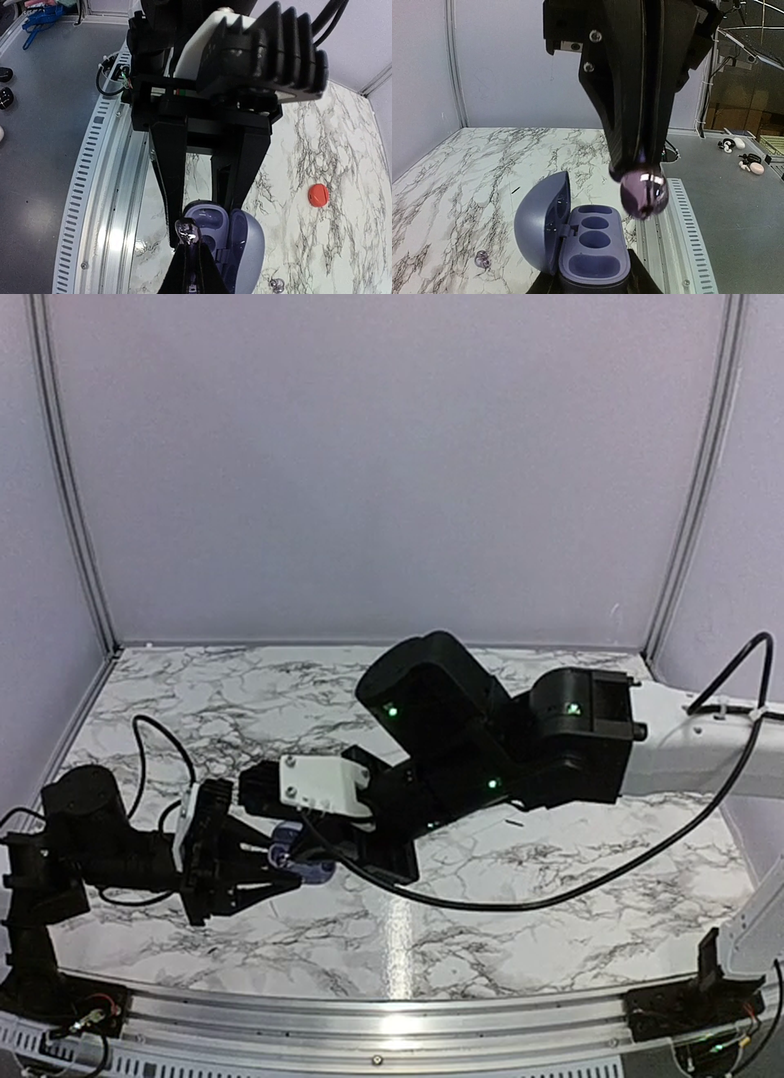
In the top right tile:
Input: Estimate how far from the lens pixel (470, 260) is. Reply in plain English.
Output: Maybe 27.5 centimetres.
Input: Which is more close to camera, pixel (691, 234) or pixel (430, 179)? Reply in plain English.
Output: The nearer one is pixel (691, 234).
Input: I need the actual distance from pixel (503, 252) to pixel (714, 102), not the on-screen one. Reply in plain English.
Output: Around 268.5 centimetres, point to point.
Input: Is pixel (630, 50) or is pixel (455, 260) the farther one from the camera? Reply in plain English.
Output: Probably pixel (455, 260).
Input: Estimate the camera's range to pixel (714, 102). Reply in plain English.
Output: The camera is 223.0 centimetres from pixel (714, 102).
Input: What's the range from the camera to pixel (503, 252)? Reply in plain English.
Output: I'd estimate 29.9 centimetres.
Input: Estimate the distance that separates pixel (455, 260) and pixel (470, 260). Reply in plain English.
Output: Looks like 3.1 centimetres.
